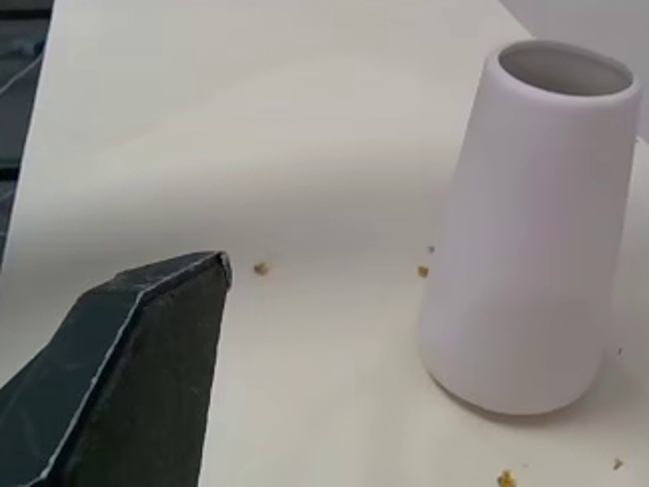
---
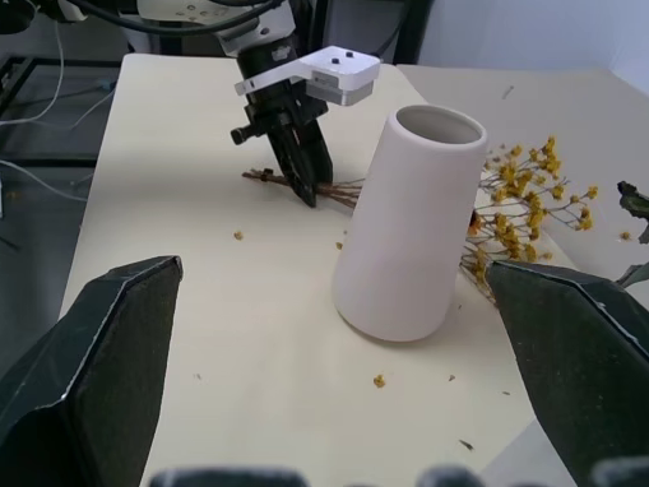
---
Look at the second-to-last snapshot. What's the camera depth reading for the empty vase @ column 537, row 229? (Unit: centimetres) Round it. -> around 28cm
